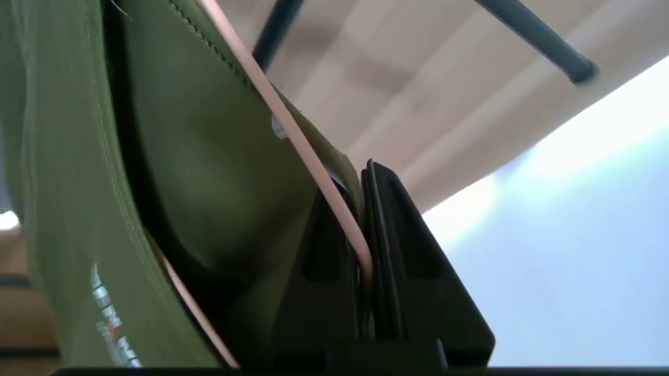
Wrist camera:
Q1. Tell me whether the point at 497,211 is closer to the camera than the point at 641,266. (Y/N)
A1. N

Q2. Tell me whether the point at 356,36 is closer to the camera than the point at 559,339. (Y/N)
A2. Y

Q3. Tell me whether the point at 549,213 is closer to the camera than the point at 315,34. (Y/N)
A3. N

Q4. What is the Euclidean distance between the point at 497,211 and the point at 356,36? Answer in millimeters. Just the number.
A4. 549

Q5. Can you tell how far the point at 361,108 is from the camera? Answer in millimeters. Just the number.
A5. 723

